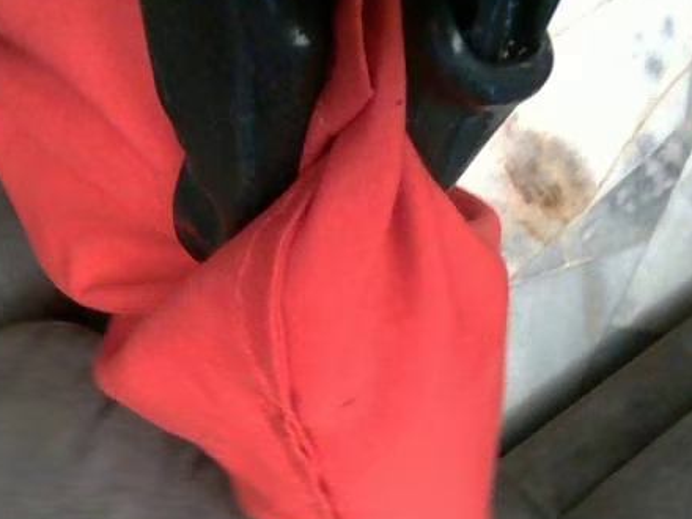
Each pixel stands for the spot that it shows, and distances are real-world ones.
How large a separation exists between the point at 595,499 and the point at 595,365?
11.65 inches

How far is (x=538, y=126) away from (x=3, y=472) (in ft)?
2.583

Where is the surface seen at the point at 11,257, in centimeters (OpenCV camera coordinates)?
(-14.3, -0.1, 25.8)

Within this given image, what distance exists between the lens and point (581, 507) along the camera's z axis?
808 millimetres

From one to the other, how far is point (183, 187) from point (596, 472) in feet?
2.944

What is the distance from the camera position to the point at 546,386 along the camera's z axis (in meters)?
1.023

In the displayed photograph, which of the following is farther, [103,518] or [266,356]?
[103,518]

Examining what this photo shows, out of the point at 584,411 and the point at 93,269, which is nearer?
the point at 93,269

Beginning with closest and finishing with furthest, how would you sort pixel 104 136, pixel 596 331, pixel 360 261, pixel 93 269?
1. pixel 360 261
2. pixel 104 136
3. pixel 93 269
4. pixel 596 331

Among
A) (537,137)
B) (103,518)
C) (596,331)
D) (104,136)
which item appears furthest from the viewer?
(596,331)

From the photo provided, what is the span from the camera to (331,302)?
2.42 inches

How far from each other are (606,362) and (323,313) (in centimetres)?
110.5

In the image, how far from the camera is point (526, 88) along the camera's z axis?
0.064 metres

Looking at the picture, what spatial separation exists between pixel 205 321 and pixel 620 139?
937 mm

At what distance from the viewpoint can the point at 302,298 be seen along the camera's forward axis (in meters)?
0.061

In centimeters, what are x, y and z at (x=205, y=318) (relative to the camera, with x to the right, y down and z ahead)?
(-1.6, 0.7, 7.1)

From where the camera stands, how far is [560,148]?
0.867 meters

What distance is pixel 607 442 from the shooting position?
2.849 ft

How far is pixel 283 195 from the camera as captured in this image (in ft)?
0.211

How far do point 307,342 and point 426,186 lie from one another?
0.065 ft

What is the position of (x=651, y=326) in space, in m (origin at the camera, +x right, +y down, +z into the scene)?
(0.516, 0.114, 1.073)

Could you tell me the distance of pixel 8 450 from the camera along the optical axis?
0.592 ft

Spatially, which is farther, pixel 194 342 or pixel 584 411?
pixel 584 411
